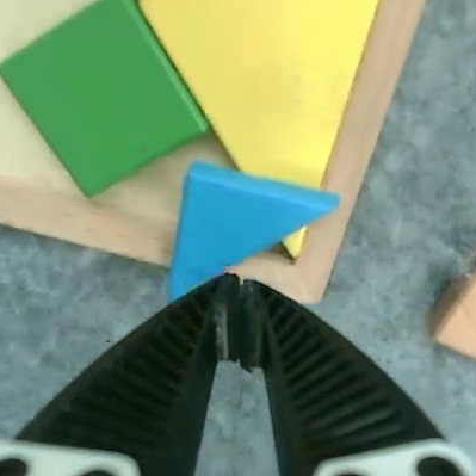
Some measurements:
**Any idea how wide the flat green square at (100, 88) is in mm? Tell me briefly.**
roughly 35 millimetres

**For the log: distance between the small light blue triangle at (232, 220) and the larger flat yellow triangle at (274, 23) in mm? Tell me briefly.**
Close to 45 millimetres.

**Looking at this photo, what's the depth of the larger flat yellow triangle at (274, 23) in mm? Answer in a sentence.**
It's 115 millimetres away.

